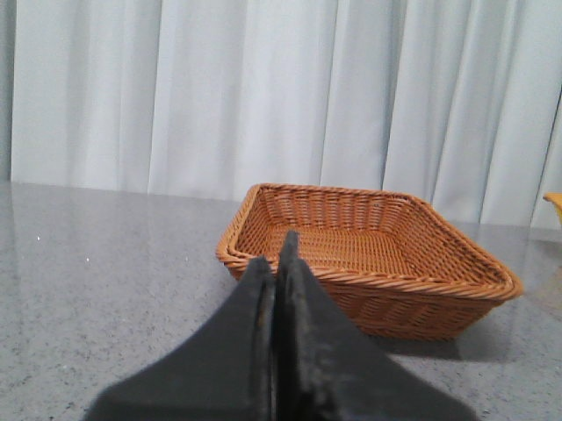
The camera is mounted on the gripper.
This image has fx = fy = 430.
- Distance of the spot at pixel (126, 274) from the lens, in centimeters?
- 45 centimeters
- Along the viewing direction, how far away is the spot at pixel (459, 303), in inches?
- 13 inches
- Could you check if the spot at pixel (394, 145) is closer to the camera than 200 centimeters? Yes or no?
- Yes
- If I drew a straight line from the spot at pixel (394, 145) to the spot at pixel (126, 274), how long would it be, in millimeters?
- 515 millimeters
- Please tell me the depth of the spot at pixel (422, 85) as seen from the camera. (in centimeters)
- 75 centimeters
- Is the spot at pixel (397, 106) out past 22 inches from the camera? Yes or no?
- Yes
